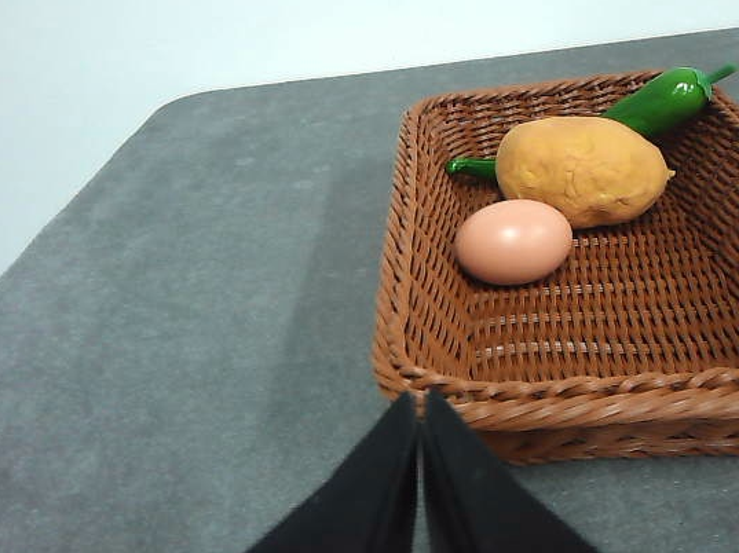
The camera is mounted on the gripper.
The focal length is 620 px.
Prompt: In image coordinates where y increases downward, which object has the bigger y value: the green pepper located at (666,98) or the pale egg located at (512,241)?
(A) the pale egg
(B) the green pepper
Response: (A) the pale egg

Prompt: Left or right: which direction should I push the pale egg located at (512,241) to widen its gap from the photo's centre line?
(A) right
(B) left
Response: (A) right

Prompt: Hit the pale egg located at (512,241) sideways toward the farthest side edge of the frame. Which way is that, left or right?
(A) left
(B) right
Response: (A) left

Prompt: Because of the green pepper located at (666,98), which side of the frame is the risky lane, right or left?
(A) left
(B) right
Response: (B) right

